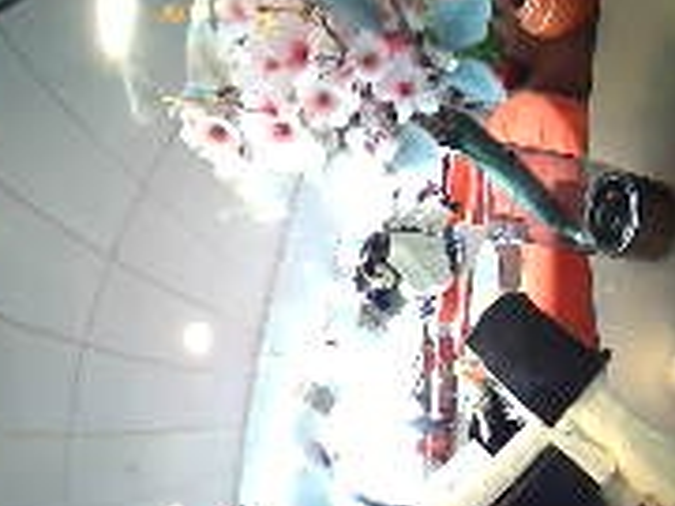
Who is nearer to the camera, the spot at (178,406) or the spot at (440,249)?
The spot at (440,249)
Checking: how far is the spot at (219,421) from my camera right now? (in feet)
7.4ft
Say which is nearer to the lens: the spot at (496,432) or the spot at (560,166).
The spot at (560,166)
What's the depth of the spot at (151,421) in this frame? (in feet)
5.3ft
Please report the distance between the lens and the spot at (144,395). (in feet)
5.3ft
